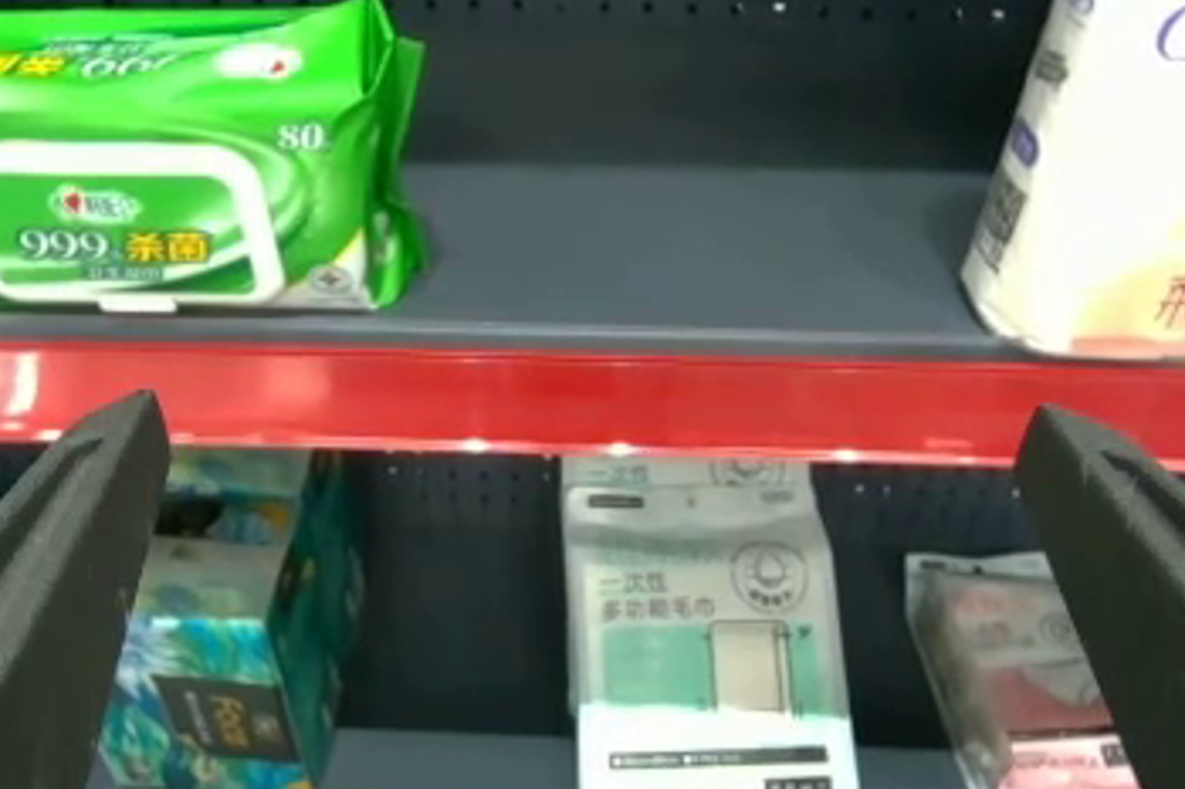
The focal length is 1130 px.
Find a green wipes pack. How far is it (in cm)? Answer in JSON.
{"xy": [123, 160], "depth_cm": 36.6}
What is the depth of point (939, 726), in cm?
77.0
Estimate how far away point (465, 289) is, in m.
0.44
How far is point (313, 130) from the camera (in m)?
0.36
